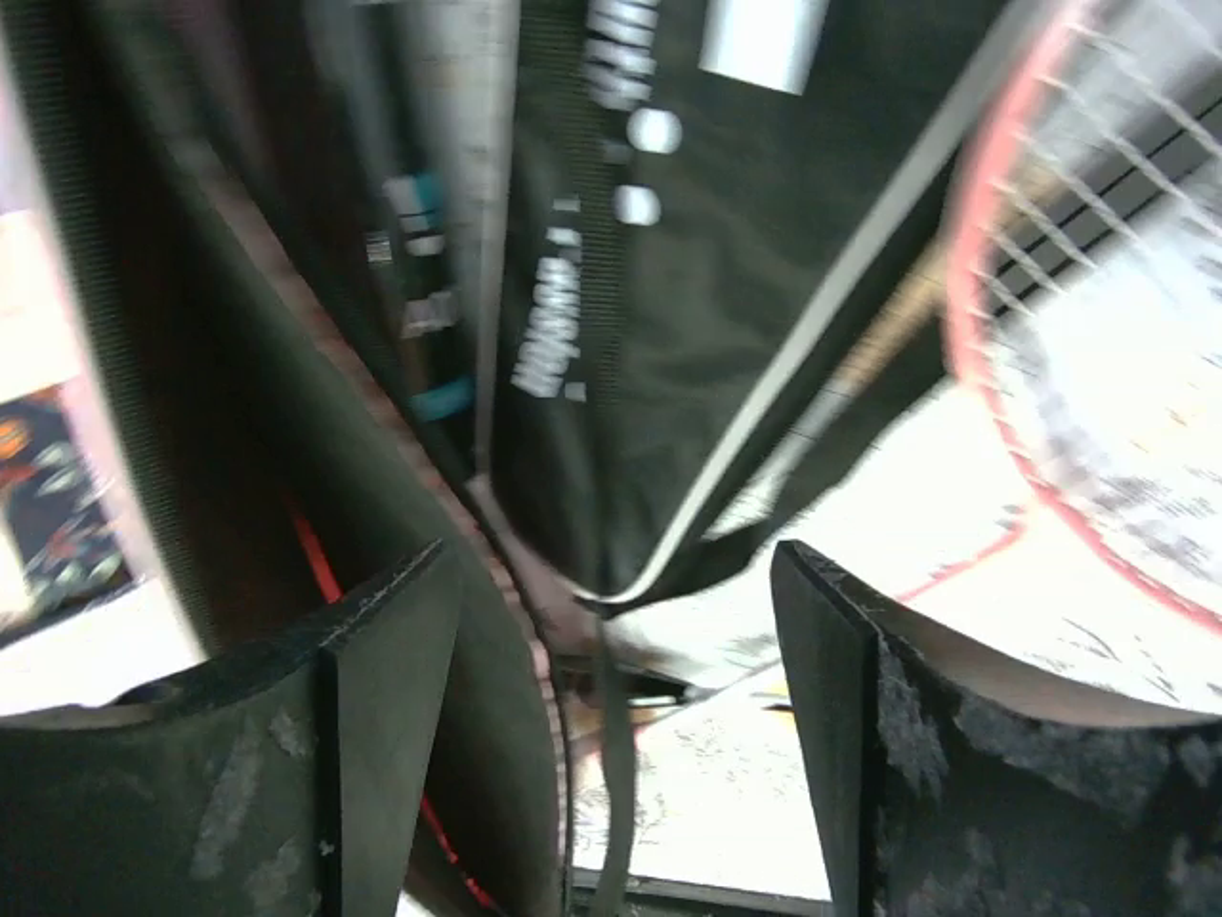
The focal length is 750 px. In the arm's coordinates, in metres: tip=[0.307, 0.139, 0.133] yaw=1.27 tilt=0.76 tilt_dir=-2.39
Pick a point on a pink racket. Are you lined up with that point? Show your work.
Pink racket: pixel (1083, 258)
Spot straight below the gripper: (860, 379)
Gap right in the image ~ 0.049 m
Gap up in the image ~ 0.044 m
Image right, in the arm's axes = (cos(yaw), sin(yaw)) = (cos(1.27), sin(1.27)) = (0.296, 0.955)
Image up, in the arm's axes = (-sin(yaw), cos(yaw)) = (-0.955, 0.296)
Move = gap right * image right + gap up * image up = 0.049 * (0.296, 0.955) + 0.044 * (-0.955, 0.296) = (-0.028, 0.060) m
Goal = tip + move = (0.307, 0.139) + (-0.028, 0.060) = (0.279, 0.199) m
Length of the move = sqrt((-0.028)**2 + 0.060**2) = 0.066 m
Lined up (within 0.02 m)? 0.066 >= 0.02, so no
